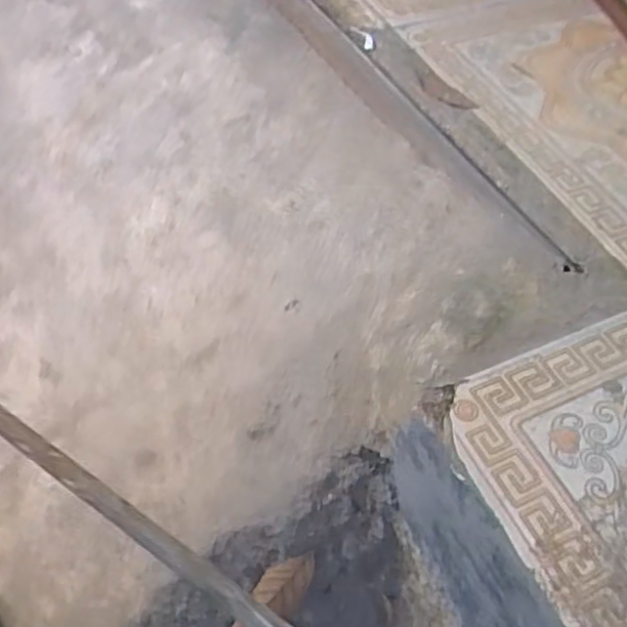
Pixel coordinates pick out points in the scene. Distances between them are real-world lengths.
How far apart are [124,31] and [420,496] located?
26.96 inches

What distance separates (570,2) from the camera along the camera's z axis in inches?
29.78

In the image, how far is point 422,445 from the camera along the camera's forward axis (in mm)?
422

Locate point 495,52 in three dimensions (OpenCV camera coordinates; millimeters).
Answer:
(193, -277, 696)

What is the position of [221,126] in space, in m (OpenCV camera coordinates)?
(-0.099, -0.201, 0.704)

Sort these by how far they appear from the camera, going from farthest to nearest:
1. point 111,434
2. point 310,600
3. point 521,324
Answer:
point 111,434
point 310,600
point 521,324

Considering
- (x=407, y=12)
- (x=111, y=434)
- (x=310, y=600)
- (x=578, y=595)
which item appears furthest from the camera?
(x=407, y=12)

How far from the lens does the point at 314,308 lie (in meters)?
0.56

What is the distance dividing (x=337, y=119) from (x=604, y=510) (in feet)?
1.42

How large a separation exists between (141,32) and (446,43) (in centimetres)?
37.8

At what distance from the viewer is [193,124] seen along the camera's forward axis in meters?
0.72

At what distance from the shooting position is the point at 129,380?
1.906 ft

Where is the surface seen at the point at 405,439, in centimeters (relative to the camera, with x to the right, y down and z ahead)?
(6.3, 8.6, 44.7)

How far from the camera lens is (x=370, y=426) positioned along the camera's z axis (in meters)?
0.48

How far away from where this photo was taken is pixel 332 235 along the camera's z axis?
0.58 metres

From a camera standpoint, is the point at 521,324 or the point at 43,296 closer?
the point at 521,324

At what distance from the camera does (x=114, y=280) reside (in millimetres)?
644

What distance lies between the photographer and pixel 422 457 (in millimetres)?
425

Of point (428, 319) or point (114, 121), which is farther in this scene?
point (114, 121)

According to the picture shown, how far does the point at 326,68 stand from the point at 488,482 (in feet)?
1.57

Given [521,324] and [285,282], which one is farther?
[285,282]

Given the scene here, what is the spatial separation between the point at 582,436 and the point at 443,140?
0.31 m

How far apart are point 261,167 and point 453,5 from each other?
31.7 centimetres
